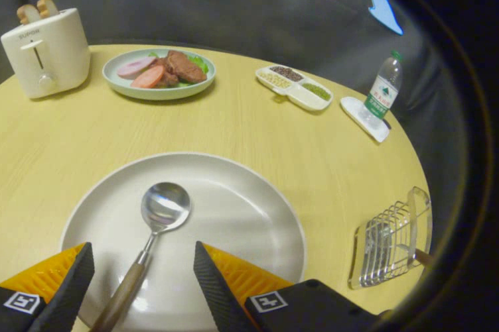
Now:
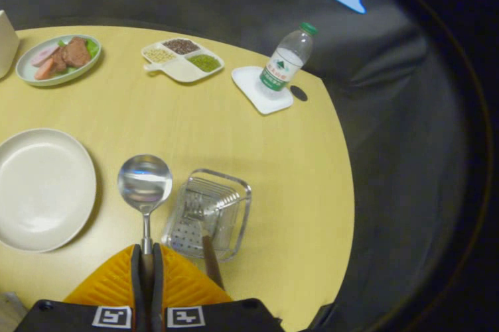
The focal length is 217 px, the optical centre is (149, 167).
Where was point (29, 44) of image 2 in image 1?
[104, 56]
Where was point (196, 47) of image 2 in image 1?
[299, 75]
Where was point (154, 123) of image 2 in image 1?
[312, 153]
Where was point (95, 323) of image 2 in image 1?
on the gripper
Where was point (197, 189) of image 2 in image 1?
[374, 223]
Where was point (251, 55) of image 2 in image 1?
[337, 86]
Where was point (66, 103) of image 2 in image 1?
[194, 122]
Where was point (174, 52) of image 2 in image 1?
[286, 78]
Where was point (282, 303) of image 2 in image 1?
out of view
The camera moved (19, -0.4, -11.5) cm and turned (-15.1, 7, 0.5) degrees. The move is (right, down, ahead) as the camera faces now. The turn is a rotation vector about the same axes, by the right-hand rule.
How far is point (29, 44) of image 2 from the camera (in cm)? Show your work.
Same point in image 1: (104, 56)
Lens distortion: too large to triangulate
Depth ≈ 49.0 cm
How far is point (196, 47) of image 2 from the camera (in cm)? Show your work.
Same point in image 1: (299, 75)
Lens distortion: too large to triangulate
Depth ≈ 45.4 cm
